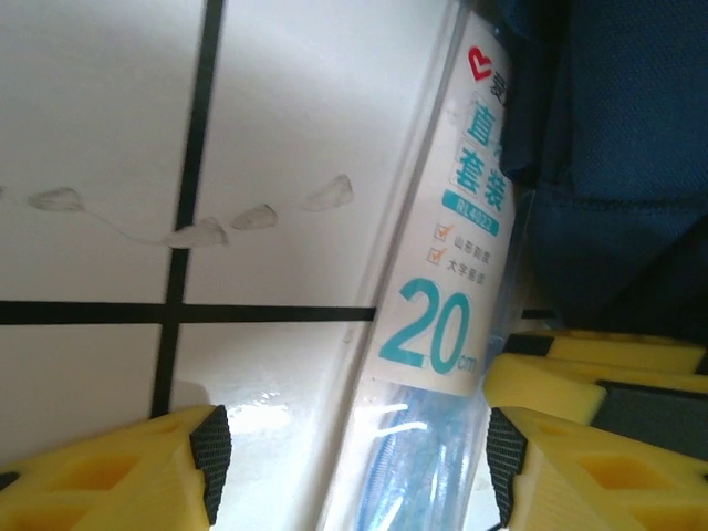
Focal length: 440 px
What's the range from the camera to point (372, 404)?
5.0 in
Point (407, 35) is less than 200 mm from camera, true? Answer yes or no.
Yes
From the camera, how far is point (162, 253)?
3.2 in
